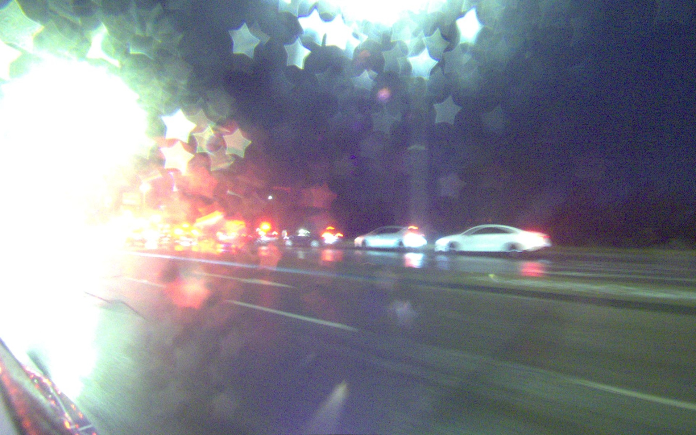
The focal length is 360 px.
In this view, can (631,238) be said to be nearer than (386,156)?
Yes

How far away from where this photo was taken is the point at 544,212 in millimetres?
30756

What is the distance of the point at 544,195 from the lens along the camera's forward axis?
1226 inches

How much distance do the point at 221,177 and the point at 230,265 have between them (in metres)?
34.2

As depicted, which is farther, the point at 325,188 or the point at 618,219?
the point at 618,219

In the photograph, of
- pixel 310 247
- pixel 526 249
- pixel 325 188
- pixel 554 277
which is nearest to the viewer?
pixel 554 277

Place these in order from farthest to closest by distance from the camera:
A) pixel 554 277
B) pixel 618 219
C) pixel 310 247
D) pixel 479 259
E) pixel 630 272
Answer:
pixel 618 219 > pixel 310 247 > pixel 479 259 > pixel 630 272 > pixel 554 277

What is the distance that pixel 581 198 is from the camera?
53863mm

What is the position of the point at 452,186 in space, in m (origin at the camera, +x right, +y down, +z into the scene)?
(10.20, -2.69, 33.65)

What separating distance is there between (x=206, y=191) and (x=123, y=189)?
73.9ft

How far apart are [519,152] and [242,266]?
24958 mm

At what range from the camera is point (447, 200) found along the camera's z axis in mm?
34690

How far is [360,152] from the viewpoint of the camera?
149 feet

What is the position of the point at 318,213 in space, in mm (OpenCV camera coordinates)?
(-3537, -433, 52847)

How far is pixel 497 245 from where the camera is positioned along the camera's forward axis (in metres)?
16.1

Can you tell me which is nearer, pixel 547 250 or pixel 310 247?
pixel 547 250

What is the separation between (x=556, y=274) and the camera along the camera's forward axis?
958 cm

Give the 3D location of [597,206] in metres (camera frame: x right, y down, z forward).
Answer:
(36.48, -1.34, 51.76)

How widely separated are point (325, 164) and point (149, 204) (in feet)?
107

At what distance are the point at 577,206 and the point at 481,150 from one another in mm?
31697

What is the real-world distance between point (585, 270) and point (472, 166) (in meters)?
21.2

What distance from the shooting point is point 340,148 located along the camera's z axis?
4539 cm

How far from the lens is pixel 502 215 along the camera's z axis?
3178 centimetres
